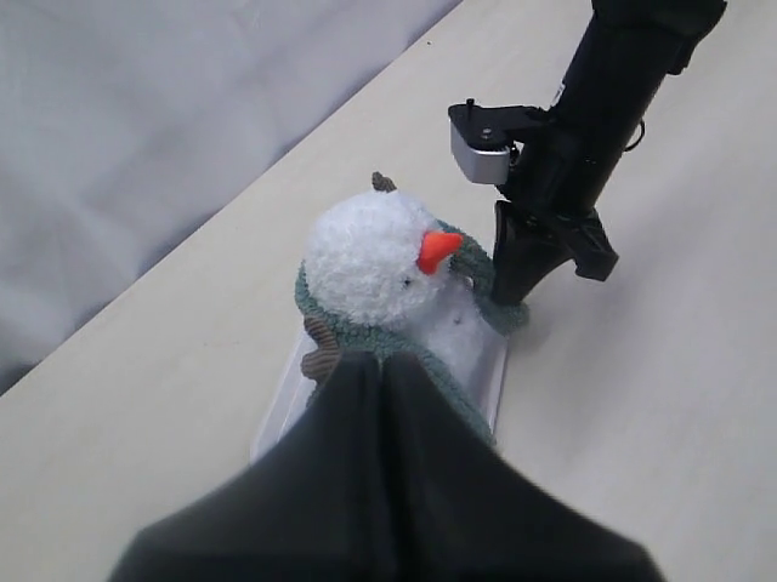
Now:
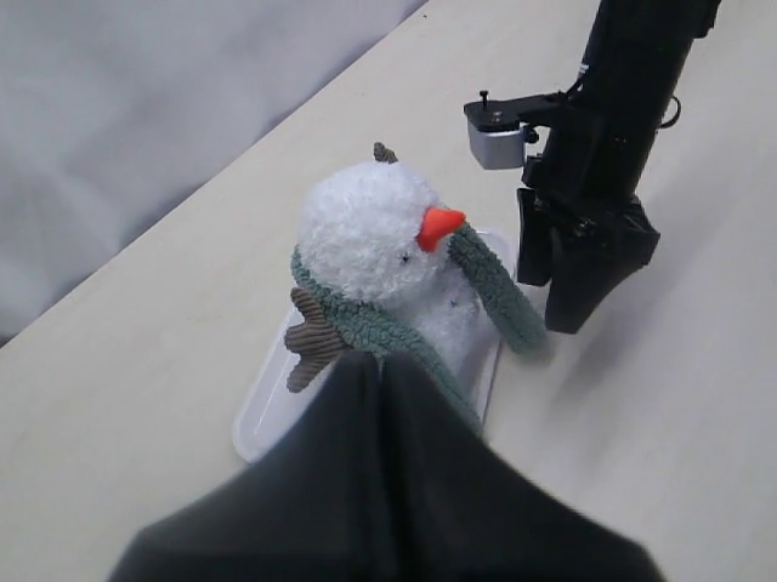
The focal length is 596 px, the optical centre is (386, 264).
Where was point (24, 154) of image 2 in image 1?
[46, 190]
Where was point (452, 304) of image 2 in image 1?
[455, 323]
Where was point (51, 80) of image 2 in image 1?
[71, 119]
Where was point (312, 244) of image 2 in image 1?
[318, 273]
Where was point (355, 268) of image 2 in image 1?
[360, 294]
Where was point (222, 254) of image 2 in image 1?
[235, 279]
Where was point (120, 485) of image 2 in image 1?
[141, 507]
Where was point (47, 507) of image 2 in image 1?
[72, 529]
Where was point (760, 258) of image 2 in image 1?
[758, 272]
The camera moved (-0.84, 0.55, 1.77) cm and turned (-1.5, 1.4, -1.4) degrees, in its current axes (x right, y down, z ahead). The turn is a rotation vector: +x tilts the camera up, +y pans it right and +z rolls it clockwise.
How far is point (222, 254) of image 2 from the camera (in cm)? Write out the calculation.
Same point in image 1: (235, 279)
Lens distortion: small
Corrected for the turn = (235, 279) rotated by (1.5, -1.4, 1.4) degrees = (219, 260)
Parallax in y = 260 − 254 = 6 px, too small to triangulate
Depth by eye ≈ 64.8 cm
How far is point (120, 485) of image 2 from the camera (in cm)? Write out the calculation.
Same point in image 1: (141, 507)
Lens distortion: small
Corrected for the turn = (141, 507) rotated by (1.5, -1.4, 1.4) degrees = (121, 485)
Parallax in x = 121 − 120 = 1 px, too small to triangulate
Depth by eye ≈ 49.3 cm
